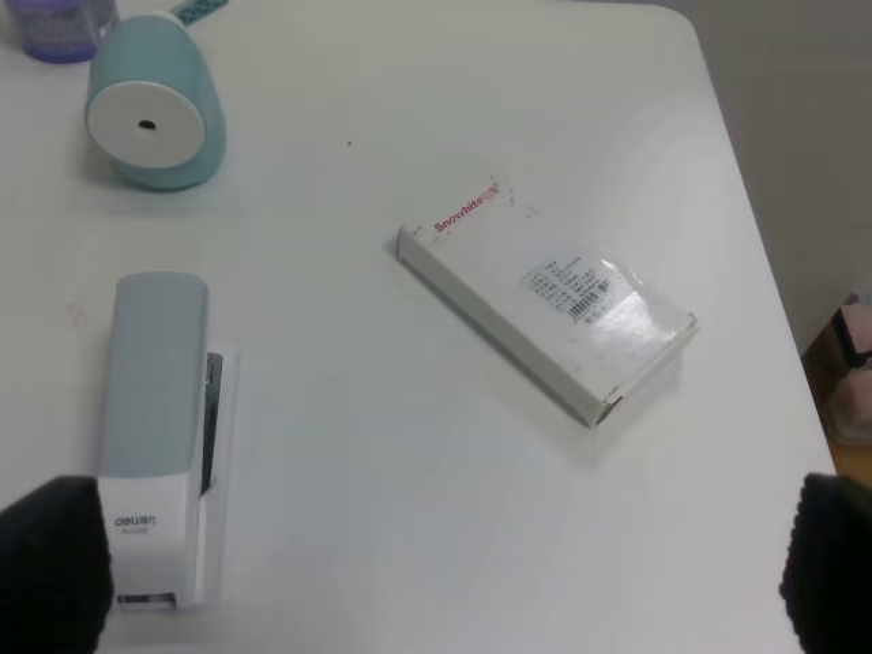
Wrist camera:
### If the white box near 592,330 were picked up and set down at the stapler, which way would it have moved across the image: left or right? Answer in JSON.
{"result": "left"}

### Hey, can you tell me if the white box near 592,330 is narrower than 3.7 cm? Answer in JSON.
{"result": false}

